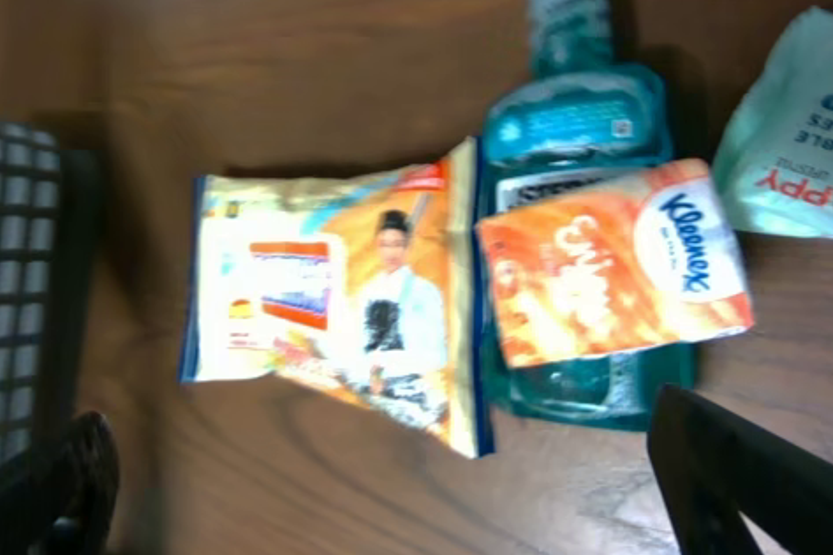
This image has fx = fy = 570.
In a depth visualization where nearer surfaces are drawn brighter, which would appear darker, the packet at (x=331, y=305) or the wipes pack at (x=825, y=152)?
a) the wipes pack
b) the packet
b) the packet
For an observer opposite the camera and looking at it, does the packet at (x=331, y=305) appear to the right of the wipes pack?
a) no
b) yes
b) yes
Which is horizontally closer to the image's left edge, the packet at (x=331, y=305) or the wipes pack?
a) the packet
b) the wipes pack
a) the packet
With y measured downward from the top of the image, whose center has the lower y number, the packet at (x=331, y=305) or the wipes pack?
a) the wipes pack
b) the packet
a) the wipes pack
